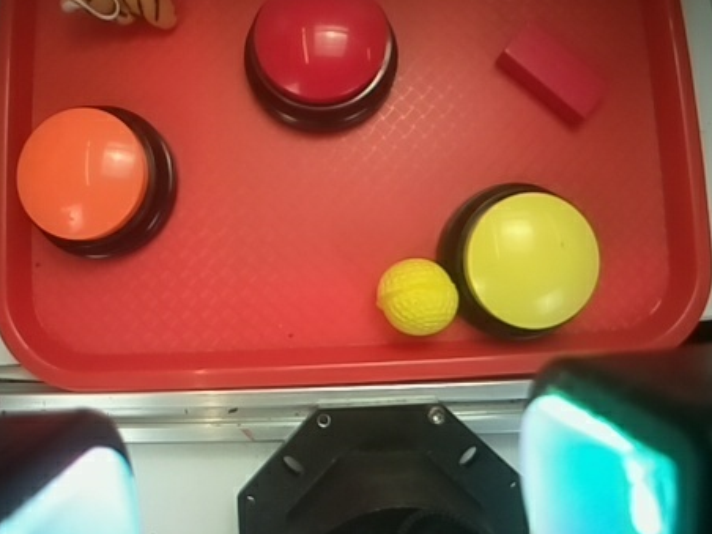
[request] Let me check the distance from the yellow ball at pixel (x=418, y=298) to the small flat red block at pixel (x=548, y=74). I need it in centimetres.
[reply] Somewhere around 16.3 centimetres.
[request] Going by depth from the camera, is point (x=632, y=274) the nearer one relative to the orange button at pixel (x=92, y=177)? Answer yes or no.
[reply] No
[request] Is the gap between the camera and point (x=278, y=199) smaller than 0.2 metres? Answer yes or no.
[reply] No
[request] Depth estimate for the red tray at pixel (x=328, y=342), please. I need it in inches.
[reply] About 12.4 inches.
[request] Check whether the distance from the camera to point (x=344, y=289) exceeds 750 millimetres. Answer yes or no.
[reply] No
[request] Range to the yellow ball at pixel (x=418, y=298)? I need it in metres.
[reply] About 0.288 metres.
